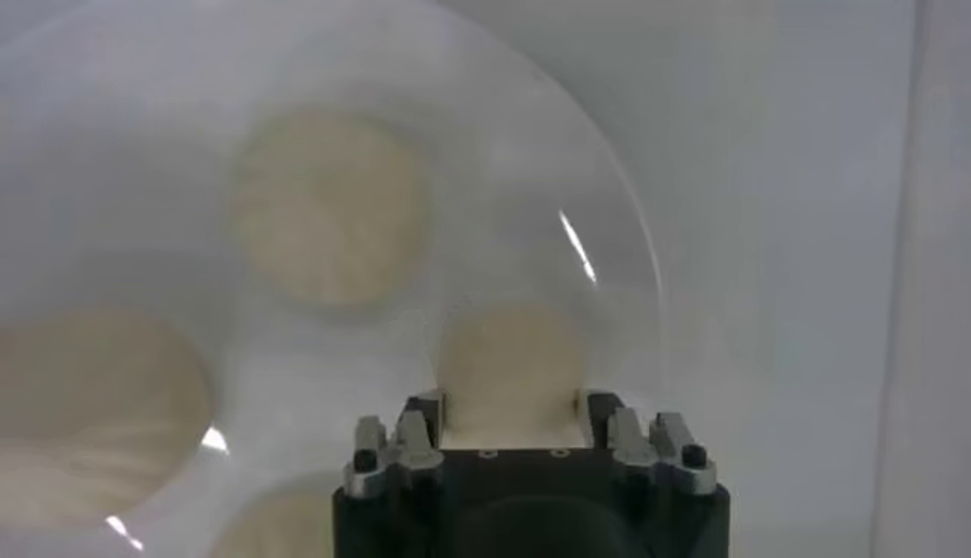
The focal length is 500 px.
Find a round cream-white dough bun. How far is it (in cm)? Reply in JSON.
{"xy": [106, 416], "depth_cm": 18.1}
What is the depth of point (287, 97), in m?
0.204
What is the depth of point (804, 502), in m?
0.310
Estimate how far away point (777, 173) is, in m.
0.289
